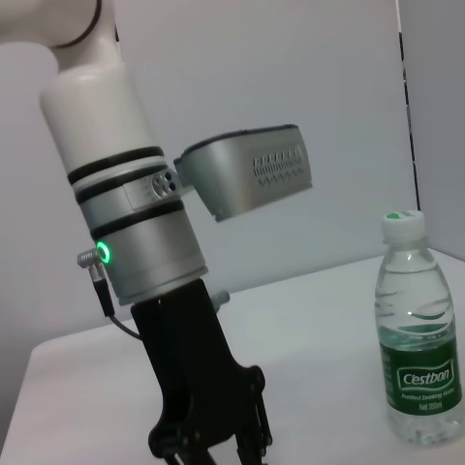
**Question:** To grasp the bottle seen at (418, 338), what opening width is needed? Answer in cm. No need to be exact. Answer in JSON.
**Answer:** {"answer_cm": 6}

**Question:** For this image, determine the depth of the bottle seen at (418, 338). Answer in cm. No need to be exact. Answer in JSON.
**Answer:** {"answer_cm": 43}

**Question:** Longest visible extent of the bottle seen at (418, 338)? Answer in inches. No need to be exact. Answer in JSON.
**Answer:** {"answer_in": 7}

